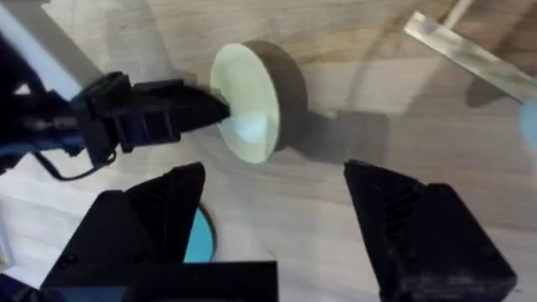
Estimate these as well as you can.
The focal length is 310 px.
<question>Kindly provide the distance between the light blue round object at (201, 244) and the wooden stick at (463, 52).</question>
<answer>35.1 cm</answer>
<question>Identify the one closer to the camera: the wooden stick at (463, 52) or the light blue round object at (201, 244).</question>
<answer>the wooden stick</answer>
